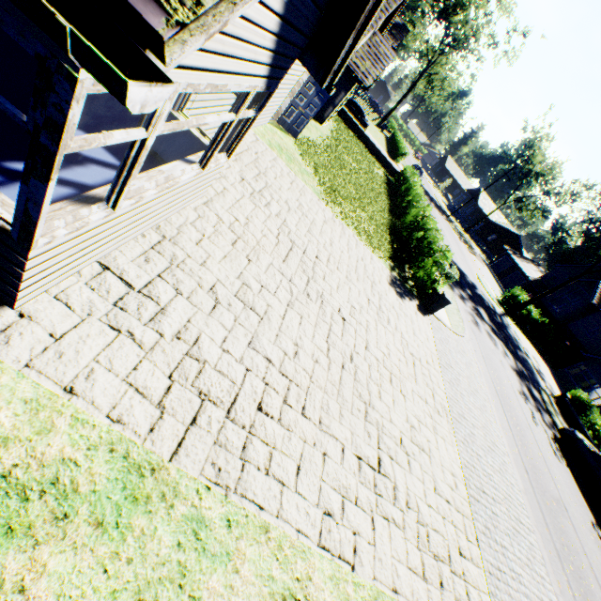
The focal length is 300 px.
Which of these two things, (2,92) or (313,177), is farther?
(313,177)

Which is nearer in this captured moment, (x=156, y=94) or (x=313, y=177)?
(x=156, y=94)

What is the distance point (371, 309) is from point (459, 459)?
176 inches

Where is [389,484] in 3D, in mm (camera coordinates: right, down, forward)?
(1602, 3315, 5426)

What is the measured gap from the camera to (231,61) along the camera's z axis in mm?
3021

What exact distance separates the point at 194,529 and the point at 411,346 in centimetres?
800

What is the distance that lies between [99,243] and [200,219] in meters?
2.51

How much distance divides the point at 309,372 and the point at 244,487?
7.63ft

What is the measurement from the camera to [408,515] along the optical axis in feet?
17.5

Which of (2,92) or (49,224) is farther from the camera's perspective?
(2,92)

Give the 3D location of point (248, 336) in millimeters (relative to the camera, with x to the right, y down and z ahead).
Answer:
(-878, 609, 5062)

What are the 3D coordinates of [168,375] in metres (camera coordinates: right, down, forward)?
(-1.66, 0.94, 3.79)

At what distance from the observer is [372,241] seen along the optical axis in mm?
12930

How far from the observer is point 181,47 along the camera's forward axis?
1144 millimetres

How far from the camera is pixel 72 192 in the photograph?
169 inches

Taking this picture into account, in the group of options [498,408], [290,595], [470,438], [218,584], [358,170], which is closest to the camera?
[218,584]

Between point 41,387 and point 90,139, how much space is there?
2333 millimetres

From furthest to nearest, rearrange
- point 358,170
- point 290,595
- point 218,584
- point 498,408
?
1. point 358,170
2. point 498,408
3. point 290,595
4. point 218,584

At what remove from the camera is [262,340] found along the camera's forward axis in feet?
17.2

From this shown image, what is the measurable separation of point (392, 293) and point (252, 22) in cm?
947

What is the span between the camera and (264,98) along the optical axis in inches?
201

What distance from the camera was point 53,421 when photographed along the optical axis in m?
2.81

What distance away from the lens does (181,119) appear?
5.43 metres
